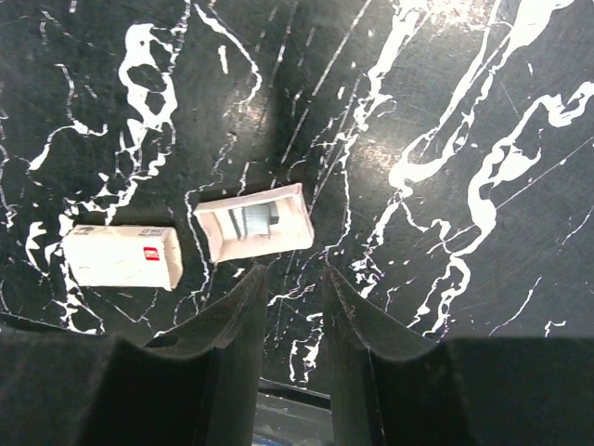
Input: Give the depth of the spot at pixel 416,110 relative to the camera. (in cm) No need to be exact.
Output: 16 cm
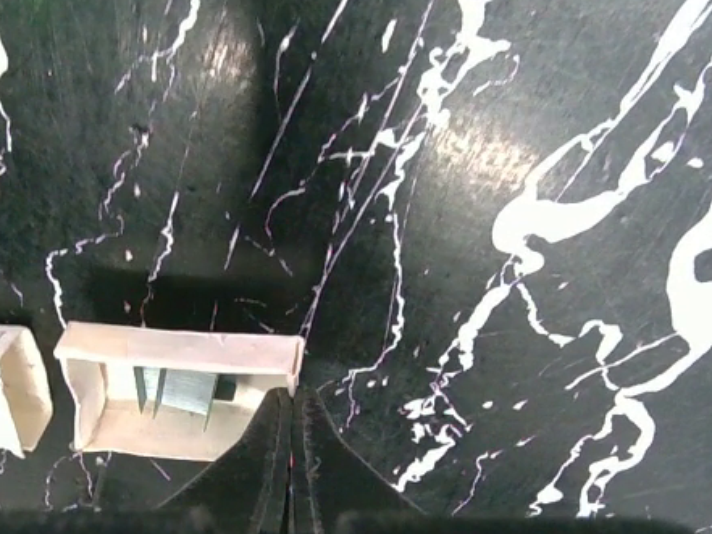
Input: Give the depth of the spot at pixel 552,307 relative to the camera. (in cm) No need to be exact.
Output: 15 cm
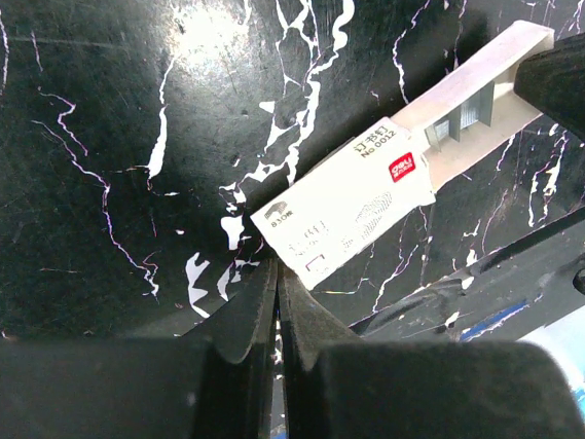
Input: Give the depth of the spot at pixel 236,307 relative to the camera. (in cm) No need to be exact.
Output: 10 cm
